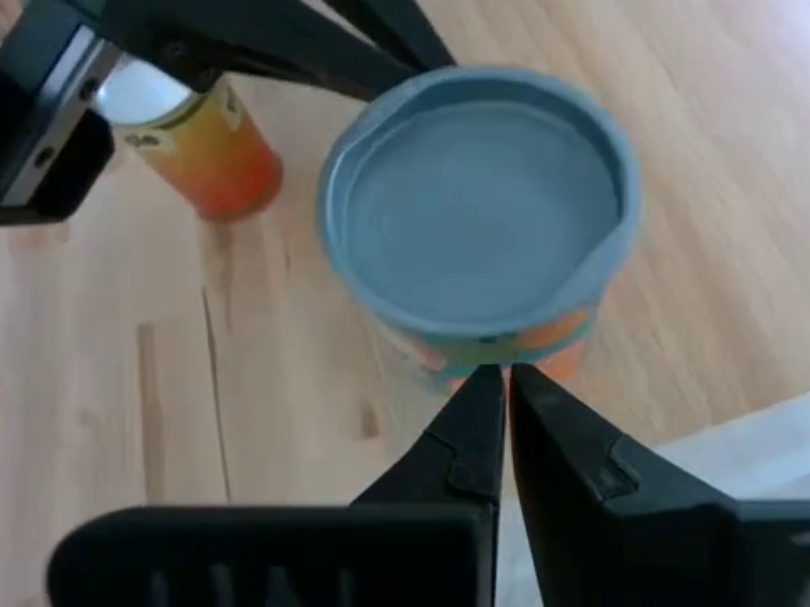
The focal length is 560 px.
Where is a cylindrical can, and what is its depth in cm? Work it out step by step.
Location: (189, 132)
Opposite edges: (156, 171), (235, 92)
Apparent size = √((235 - 156)² + (171 - 92)²) = 112 px
Physical size ≈ 6.1 cm
Depth = focal length × physical size / apparent size = 560 × 6.1 / 112 = 30.5 cm
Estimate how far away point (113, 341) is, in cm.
33.7
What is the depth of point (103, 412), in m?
0.32
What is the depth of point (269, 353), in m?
0.32
